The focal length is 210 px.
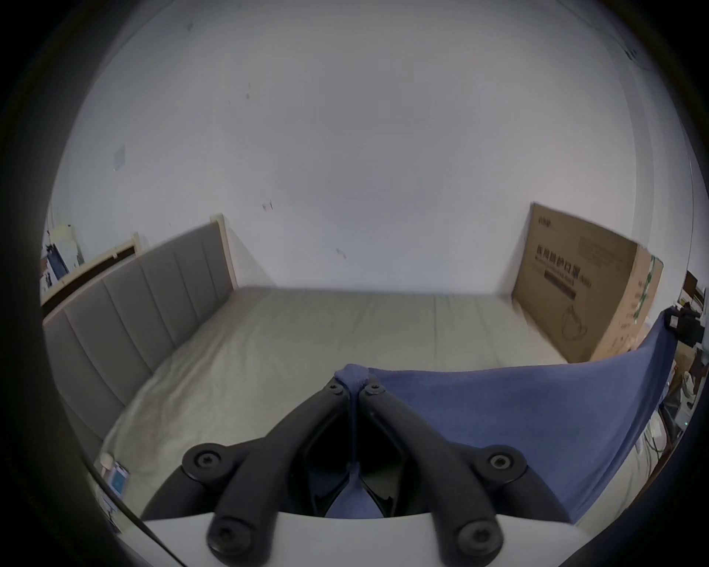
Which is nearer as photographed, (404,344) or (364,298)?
(404,344)

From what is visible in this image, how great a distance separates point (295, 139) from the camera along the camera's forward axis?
2.358ft

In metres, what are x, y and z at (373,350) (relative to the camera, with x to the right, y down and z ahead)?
(0.056, 0.206, 0.632)

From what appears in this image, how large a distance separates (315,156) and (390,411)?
90.8 cm

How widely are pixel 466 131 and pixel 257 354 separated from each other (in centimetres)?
115.7

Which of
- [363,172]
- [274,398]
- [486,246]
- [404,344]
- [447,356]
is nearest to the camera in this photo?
[274,398]

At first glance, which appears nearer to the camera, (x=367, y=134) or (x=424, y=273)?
(x=367, y=134)

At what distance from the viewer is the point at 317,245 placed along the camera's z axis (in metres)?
0.926

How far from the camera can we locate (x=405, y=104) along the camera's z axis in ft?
2.027

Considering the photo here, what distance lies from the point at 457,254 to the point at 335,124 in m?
0.776

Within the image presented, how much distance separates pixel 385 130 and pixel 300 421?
36.07 inches

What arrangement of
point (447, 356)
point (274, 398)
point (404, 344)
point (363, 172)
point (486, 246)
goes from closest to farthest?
point (274, 398), point (447, 356), point (404, 344), point (363, 172), point (486, 246)

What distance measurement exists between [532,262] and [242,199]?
142.1 centimetres

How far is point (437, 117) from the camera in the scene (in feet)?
2.060

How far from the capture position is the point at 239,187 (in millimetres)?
818

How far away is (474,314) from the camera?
2.579ft

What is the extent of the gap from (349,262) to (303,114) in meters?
0.696

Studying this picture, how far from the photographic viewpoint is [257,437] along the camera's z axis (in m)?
0.358

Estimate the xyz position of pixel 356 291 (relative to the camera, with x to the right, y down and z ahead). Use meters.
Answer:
(0.007, 0.035, 0.973)

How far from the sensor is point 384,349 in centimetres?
63.2

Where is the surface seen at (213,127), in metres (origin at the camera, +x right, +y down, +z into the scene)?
(-0.683, -0.758, 0.669)

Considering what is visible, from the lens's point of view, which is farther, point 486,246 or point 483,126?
point 486,246

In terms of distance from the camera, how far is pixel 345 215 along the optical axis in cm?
85.7
